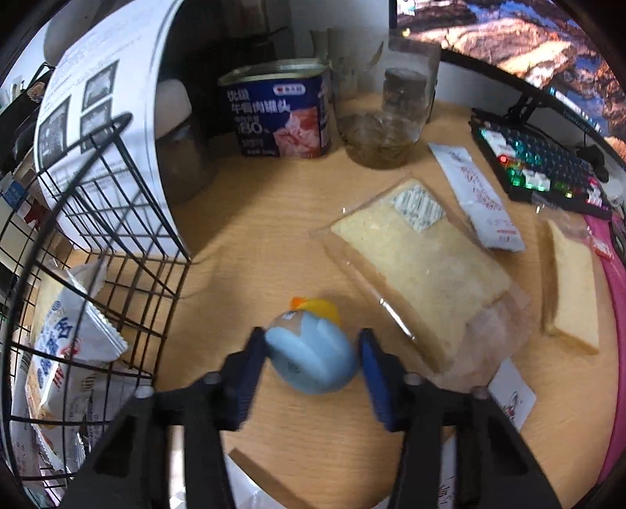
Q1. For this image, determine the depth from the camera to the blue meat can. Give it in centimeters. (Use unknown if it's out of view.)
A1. 16.5

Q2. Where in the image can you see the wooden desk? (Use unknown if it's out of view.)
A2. (274, 235)

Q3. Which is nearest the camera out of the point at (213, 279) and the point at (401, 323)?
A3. point at (401, 323)

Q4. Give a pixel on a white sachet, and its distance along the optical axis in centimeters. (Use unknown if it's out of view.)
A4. (477, 196), 16.6cm

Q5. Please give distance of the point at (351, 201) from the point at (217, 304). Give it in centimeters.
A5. 12.5

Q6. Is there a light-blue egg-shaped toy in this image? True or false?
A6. True.

